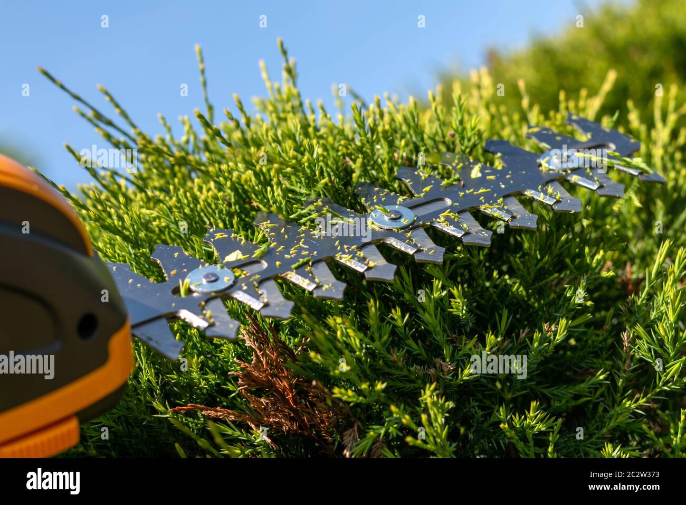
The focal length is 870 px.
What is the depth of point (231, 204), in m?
0.370
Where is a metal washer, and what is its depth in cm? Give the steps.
Pixel: (210, 279)
Edges: (186, 280), (235, 277)
Apparent size = √((235 - 186)² + (280 - 277)²) = 49 px
Actual size ≈ 1.6 cm
Depth = focal length · actual size / apparent size = 870 · 1.6 / 49 = 28.4 cm
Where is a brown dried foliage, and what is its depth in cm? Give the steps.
Pixel: (280, 393)
Edges: (237, 362), (348, 451)
Apparent size = √((348 - 237)² + (451 - 362)²) = 142 px
Actual size ≈ 5.1 cm
Depth = focal length · actual size / apparent size = 870 · 5.1 / 142 = 31.2 cm
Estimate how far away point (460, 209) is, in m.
0.322
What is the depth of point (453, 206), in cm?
32.4
